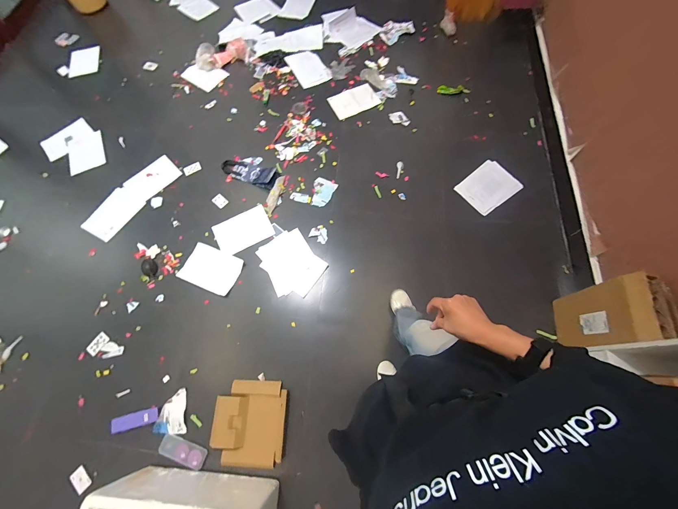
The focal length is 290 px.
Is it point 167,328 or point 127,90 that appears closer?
point 167,328

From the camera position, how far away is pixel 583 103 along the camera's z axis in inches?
48.51

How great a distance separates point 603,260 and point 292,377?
1337mm

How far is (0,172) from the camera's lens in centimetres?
164.9

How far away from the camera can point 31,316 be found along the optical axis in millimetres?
1374

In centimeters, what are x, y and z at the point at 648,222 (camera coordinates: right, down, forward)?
(102.1, -10.5, 94.8)

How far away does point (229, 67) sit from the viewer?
1.831m

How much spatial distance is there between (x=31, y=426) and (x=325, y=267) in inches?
55.63

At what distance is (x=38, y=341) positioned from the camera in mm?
1340

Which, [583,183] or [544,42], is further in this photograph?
[544,42]

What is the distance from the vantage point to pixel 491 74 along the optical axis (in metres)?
1.784

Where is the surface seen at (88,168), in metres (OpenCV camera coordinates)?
(-1.422, -0.488, 1.633)

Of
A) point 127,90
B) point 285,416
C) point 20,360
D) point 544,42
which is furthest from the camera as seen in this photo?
point 127,90

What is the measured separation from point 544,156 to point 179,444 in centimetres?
206.6

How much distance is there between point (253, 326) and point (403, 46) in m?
1.928

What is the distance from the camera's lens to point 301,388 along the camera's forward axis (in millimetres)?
1204

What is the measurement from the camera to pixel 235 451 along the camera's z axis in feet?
3.641

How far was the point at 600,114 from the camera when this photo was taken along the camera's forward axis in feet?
3.729

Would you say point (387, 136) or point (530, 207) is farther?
point (387, 136)

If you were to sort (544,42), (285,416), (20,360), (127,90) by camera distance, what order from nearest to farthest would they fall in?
(285,416), (20,360), (544,42), (127,90)

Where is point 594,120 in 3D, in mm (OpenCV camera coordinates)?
(1038, -545, 1171)

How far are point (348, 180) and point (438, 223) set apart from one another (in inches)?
20.21

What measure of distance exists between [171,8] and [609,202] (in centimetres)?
287.1
